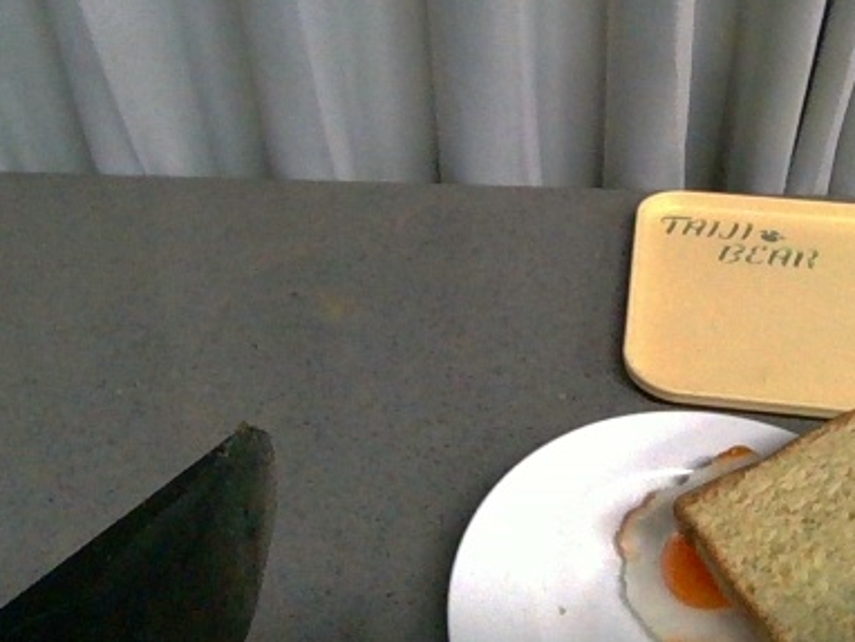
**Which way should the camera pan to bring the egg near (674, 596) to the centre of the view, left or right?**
right

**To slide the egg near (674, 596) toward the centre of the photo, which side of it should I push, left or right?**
right

